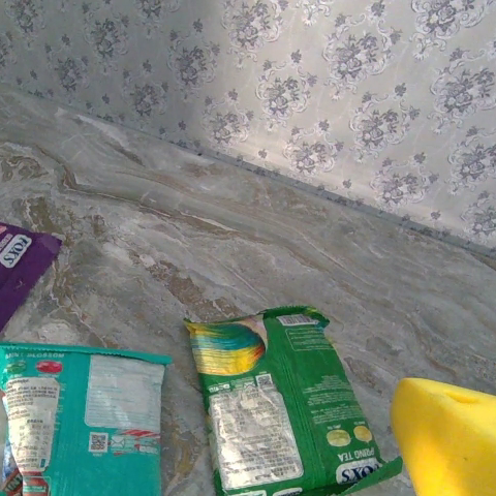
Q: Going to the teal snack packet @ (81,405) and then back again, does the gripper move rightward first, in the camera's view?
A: no
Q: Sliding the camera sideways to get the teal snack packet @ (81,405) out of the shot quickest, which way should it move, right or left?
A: right
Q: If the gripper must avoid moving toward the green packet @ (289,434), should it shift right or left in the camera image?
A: left
